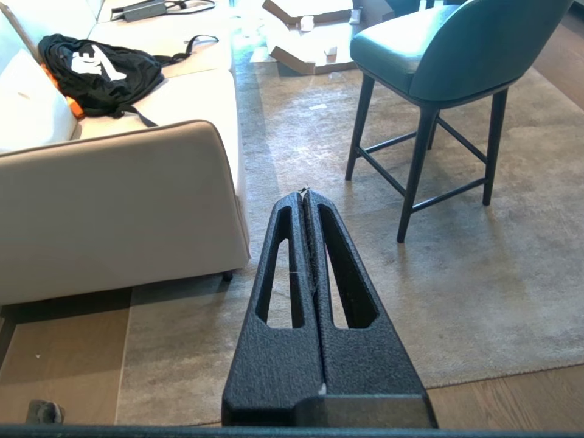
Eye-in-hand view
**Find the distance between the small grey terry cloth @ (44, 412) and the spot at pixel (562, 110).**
Around 2.3 meters, point to point.

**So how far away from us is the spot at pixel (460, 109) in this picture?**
Roughly 1.9 meters.

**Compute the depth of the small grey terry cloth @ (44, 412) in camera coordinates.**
I'd say 1.0 meters.

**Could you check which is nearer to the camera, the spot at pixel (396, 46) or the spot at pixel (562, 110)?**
Looks like the spot at pixel (396, 46).

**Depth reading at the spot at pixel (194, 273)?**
I'd say 1.2 meters.

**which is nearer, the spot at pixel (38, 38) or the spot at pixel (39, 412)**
The spot at pixel (39, 412), it seems.

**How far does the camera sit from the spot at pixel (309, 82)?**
Somewhere near 2.1 meters.

